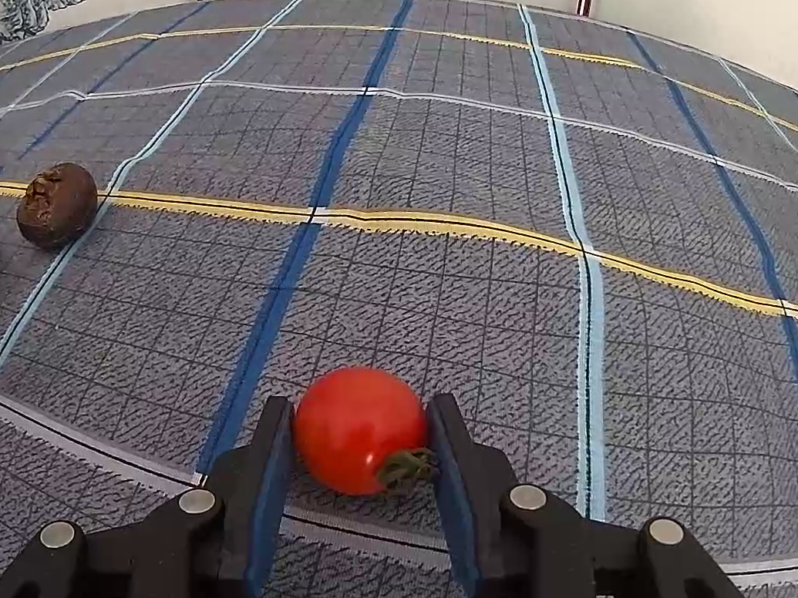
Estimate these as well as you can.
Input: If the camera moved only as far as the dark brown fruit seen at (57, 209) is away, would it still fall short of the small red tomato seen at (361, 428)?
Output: No
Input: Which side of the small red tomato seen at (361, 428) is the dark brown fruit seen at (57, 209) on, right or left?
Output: Left
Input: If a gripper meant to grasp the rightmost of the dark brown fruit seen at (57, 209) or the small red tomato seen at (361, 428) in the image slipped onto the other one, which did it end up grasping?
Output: The dark brown fruit
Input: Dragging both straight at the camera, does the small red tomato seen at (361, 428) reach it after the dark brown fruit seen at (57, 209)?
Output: No
